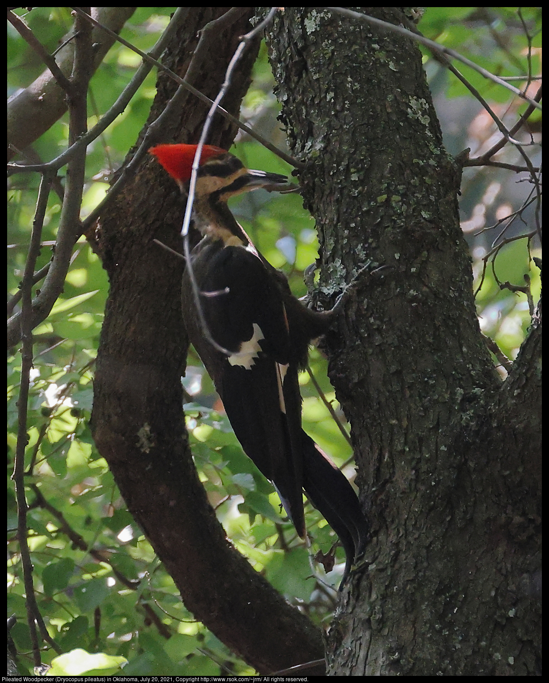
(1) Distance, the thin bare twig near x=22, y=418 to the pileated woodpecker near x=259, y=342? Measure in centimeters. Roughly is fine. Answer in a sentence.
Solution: The distance of the thin bare twig near x=22, y=418 from the pileated woodpecker near x=259, y=342 is about 24 centimeters.
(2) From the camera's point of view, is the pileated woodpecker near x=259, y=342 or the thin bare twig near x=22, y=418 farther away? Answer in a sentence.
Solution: Out of the thin bare twig near x=22, y=418 and the pileated woodpecker near x=259, y=342, the one further from the camera is the pileated woodpecker.
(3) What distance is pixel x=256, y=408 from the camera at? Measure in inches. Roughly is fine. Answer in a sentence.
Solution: The estimated depth of pixel x=256, y=408 from the camera is 37 inches.
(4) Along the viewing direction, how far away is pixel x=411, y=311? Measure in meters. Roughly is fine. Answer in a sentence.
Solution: Relative to the camera, pixel x=411, y=311 sits at a depth of 0.84 meters.
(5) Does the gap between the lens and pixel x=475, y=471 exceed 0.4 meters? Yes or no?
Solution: yes
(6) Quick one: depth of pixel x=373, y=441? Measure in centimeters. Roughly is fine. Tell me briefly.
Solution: Pixel x=373, y=441 lies at roughly 82 centimeters from the camera.
